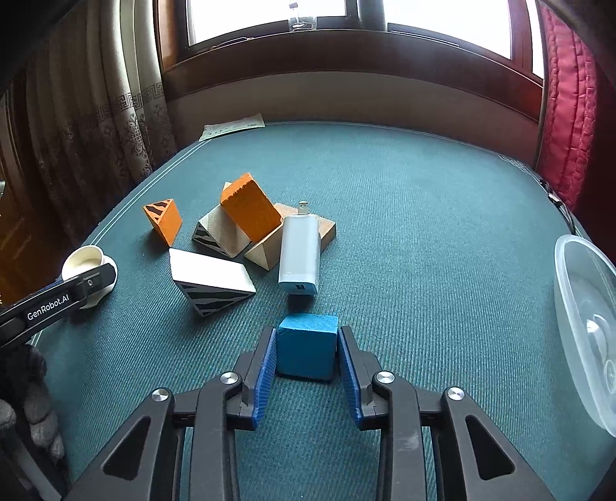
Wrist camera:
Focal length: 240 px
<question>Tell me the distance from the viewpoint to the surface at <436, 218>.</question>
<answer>The surface at <436, 218> sits about 8.1 inches away.</answer>
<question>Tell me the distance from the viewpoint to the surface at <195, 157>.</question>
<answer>The surface at <195, 157> sits about 14.1 inches away.</answer>
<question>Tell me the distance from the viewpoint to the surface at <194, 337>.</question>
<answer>The surface at <194, 337> sits about 5.4 inches away.</answer>
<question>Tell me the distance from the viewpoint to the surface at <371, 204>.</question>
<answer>The surface at <371, 204> sits about 8.7 inches away.</answer>
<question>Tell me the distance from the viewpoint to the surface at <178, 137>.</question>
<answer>The surface at <178, 137> sits about 22.9 inches away.</answer>
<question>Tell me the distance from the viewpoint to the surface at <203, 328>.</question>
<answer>The surface at <203, 328> sits about 5.6 inches away.</answer>
